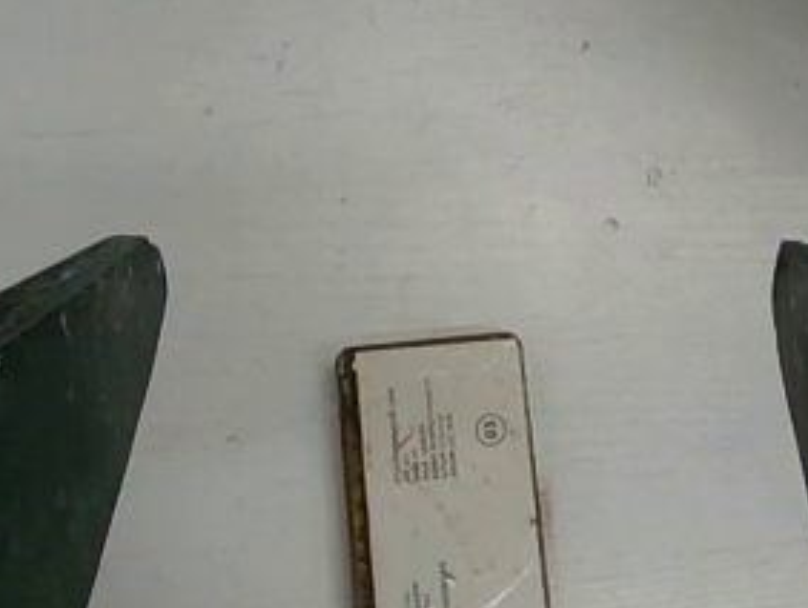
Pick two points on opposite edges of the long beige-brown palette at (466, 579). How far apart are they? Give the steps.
Actual span ≈ 5.2 cm
Edges: (353, 591), (547, 571)
Apparent span = √((547 − 353)² + (591 − 571)²) = 195 px
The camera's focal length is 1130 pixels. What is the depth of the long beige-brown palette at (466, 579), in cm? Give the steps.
Depth = focal length × actual span ÷ apparent span = 1130 × 5.2 ÷ 195 = 30.1 cm
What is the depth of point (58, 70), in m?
0.323
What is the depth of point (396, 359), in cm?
30.9
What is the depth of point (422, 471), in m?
0.303
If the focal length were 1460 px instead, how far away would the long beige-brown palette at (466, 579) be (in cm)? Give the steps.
Depth = focal length × actual span ÷ apparent span = 1460 × 5.2 ÷ 195 = 38.9 cm
